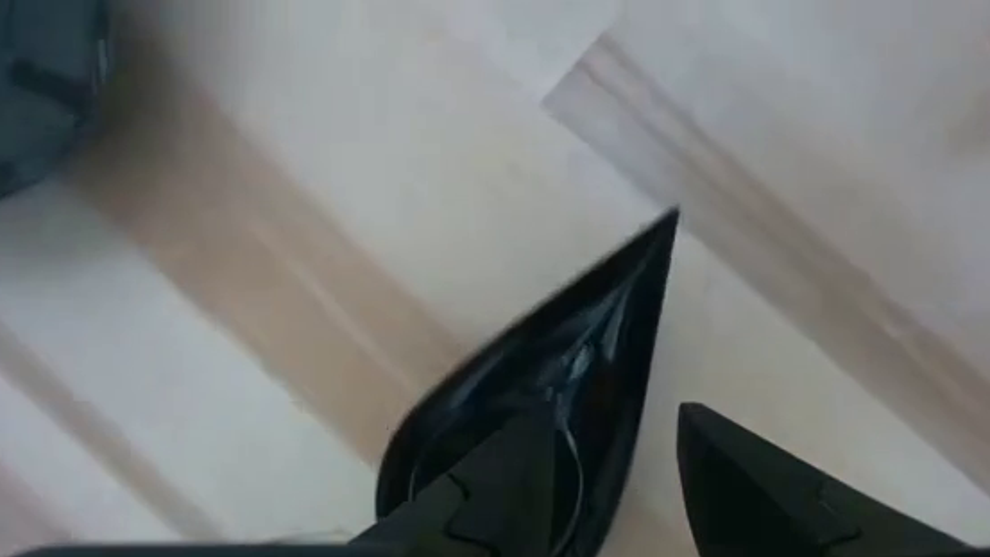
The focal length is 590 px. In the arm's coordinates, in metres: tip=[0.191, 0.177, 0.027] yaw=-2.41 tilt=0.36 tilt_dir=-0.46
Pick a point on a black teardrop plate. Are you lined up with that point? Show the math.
Black teardrop plate: pixel (557, 369)
Going straight down, the gripper lands at: (618, 412)
Gap right in the image ≈ -0.012 m
Gap up in the image ≈ 0.009 m
Image right, in the arm's axes = (cos(yaw), sin(yaw)) = (cos(-2.41), sin(-2.41)) = (-0.744, -0.668)
Image up, in the arm's axes = (-sin(yaw), cos(yaw)) = (0.668, -0.744)
Move = gap right × image right + gap up × image up = -0.012 × (-0.744, -0.668) + 0.009 × (0.668, -0.744) = (0.015, 0.001) m
Goal = tip + move = (0.191, 0.177) + (0.015, 0.001) = (0.206, 0.178) m
Length of the move = √(0.015² + 0.001²) = 0.015 m
Lined up (within 0.02 m)? 0.015 < 0.02, so yes
